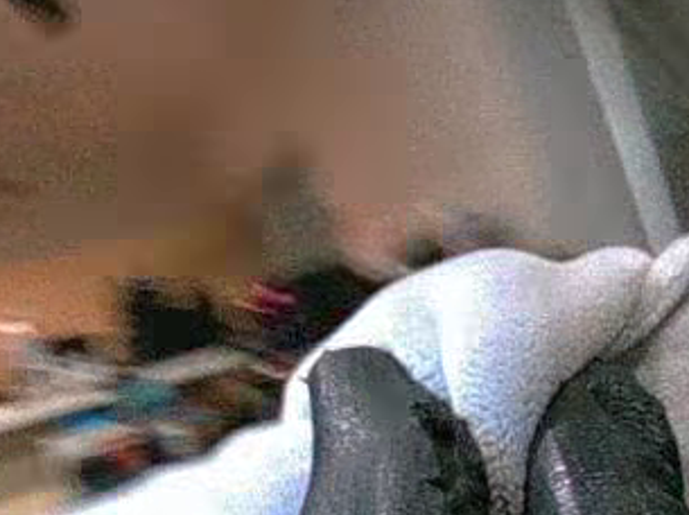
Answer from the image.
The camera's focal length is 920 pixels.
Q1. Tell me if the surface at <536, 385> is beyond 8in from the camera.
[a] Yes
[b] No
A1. [b]

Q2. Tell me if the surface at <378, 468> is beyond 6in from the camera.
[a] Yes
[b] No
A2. [b]

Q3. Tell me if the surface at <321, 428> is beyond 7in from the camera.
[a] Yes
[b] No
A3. [b]

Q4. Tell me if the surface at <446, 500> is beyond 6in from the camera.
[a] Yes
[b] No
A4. [b]

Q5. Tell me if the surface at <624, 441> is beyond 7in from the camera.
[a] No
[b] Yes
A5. [a]

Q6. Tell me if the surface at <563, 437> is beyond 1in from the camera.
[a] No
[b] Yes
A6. [b]

